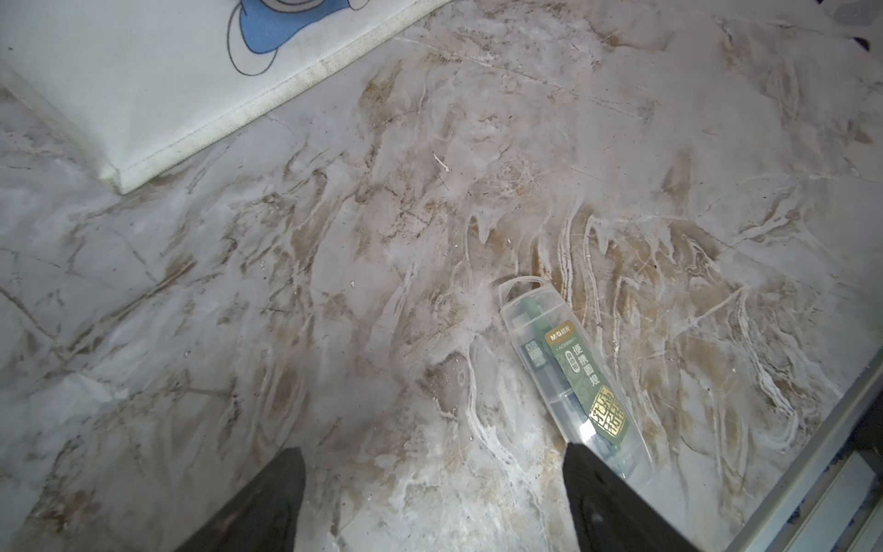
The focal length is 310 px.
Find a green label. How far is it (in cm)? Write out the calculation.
Pixel: (602, 407)
Edges: (574, 393), (604, 376)
Apparent size = sqrt((604 - 574)^2 + (393 - 376)^2) = 34 px
Real size: about 2.2 cm
Distance from the camera = focal length * real size / apparent size = 310 * 2.2 / 34 = 20.1 cm
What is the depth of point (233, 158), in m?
0.218
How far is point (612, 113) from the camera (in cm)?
27.0
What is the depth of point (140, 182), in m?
0.203
